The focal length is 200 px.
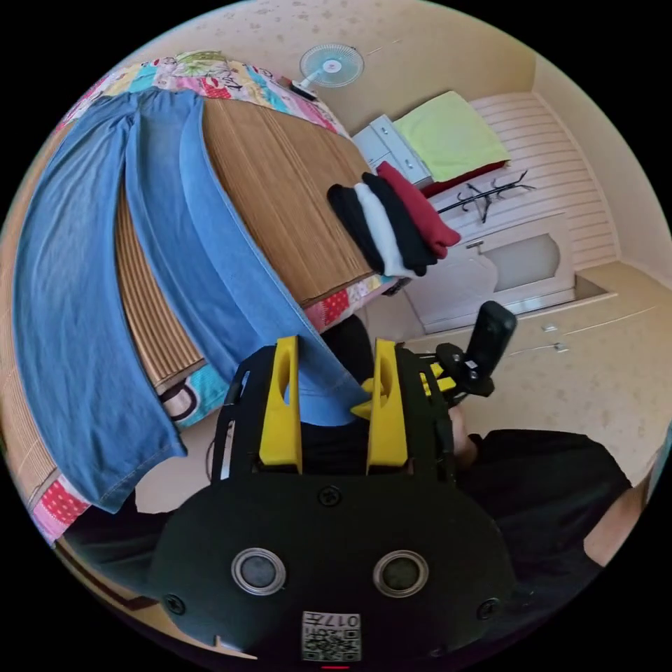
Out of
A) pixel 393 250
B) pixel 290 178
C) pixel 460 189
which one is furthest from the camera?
pixel 460 189

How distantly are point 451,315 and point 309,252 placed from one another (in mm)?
2440

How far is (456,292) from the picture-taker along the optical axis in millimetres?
2122

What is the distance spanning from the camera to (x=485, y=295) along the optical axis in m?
1.946

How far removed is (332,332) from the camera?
495 millimetres

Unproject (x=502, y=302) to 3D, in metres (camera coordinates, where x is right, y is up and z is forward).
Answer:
(1.965, 0.484, 1.886)

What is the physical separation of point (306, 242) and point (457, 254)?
2.125 meters

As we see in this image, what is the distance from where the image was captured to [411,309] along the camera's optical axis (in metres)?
2.430

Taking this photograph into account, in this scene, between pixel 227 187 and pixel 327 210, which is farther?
pixel 327 210

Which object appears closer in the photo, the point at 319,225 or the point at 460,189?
the point at 319,225

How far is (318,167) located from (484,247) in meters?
2.012

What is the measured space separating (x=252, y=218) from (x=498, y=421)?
117.6cm

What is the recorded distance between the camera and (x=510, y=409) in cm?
70.2

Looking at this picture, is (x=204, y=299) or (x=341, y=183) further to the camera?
(x=341, y=183)

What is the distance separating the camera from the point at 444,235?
53.6 cm

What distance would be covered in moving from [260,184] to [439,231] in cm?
53.1

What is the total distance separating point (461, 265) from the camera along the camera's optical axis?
189.9 centimetres

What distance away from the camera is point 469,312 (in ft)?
7.154

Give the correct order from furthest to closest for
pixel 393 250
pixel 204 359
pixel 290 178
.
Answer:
1. pixel 393 250
2. pixel 290 178
3. pixel 204 359

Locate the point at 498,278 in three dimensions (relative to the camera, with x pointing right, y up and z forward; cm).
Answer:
(181.3, 73.6, 175.1)

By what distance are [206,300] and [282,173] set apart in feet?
1.433

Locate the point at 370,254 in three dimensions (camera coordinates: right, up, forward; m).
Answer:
(0.099, 0.284, 0.597)

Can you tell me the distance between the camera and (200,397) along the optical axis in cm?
23.5
